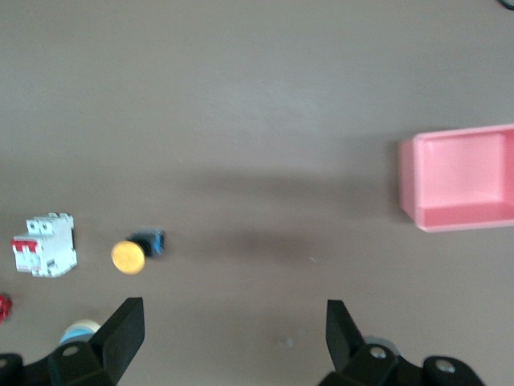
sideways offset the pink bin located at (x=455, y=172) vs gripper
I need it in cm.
27.1 cm to the right to line up with the pink bin located at (x=455, y=172).
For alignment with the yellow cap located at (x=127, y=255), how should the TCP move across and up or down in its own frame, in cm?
Aligning the claw with the yellow cap located at (x=127, y=255) in the tool frame takes 14.3 cm to the left and 3.5 cm down.
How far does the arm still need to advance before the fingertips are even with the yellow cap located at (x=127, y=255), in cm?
Around 20.0 cm to go.
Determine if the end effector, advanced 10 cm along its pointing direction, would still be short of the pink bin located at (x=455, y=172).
yes
